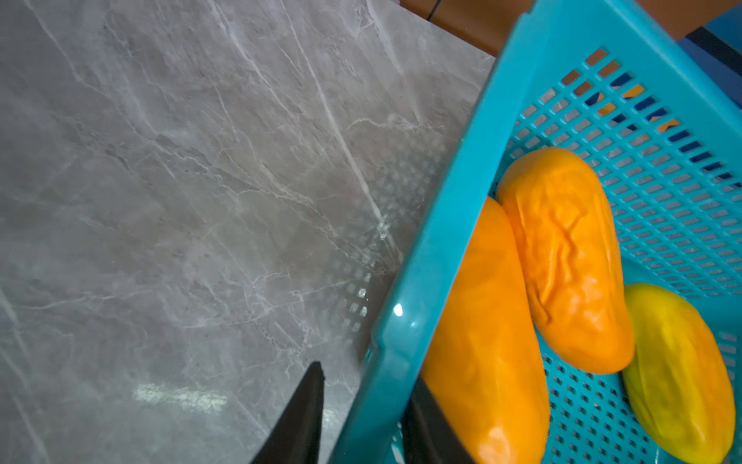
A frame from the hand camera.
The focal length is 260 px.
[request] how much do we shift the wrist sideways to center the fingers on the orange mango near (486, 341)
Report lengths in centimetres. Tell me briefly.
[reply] Probably 5.6 centimeters to the right.
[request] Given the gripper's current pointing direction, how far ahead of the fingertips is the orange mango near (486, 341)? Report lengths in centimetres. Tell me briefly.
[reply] Looks like 2.2 centimeters.
